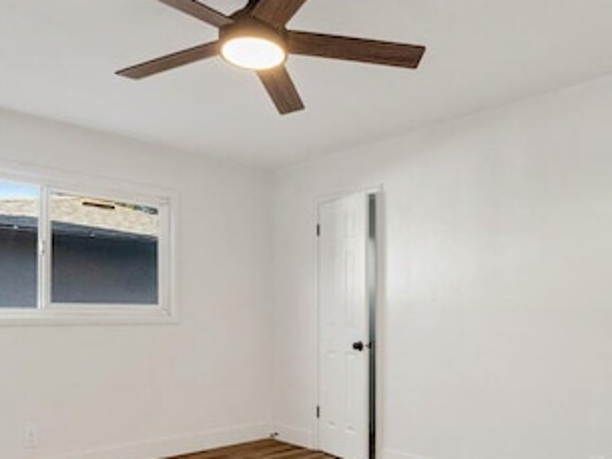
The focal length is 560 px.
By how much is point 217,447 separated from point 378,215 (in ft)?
7.85

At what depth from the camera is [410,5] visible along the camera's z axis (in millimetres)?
2567

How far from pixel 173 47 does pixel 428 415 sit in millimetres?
2802

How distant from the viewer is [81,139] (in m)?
4.34

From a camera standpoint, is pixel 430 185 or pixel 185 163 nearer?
pixel 430 185

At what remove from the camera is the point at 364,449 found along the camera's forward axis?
162 inches

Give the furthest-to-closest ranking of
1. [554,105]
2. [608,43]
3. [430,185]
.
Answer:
[430,185], [554,105], [608,43]

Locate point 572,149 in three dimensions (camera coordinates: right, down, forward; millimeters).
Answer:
(1572, -455, 3289)

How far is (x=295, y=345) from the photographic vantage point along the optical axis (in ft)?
16.4

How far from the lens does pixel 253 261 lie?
5239 millimetres

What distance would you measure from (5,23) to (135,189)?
185 cm

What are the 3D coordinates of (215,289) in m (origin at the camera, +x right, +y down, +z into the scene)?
(-0.77, 0.55, 4.94)

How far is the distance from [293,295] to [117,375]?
64.7 inches

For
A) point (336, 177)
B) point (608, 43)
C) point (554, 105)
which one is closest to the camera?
point (608, 43)

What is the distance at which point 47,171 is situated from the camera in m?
4.15

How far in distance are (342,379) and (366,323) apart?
541 millimetres

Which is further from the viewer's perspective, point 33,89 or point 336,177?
point 336,177

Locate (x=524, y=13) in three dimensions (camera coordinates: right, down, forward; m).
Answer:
(0.99, -0.95, 2.61)

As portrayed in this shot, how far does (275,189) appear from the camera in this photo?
540 cm

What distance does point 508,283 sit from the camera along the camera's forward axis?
3470 mm

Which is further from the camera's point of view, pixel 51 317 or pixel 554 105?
pixel 51 317

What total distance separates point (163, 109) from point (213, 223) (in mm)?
1348

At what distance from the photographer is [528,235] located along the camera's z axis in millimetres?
3419
